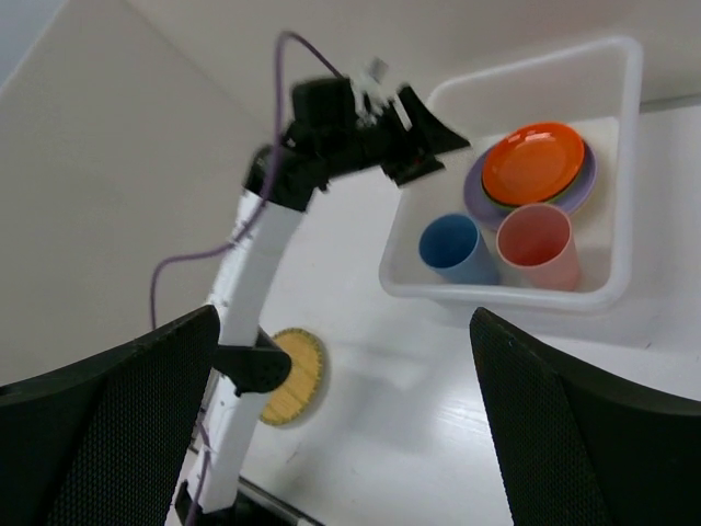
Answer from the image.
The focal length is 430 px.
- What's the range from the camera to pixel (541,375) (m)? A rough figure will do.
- Approximately 0.09 meters.
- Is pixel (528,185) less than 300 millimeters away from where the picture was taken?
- no
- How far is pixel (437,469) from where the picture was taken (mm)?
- Depth: 582 millimeters.
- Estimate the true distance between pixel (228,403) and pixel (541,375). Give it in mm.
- My estimate is 548 millimeters.
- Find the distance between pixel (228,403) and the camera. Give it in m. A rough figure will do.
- Depth: 0.57 meters.
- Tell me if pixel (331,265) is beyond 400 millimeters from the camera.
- yes
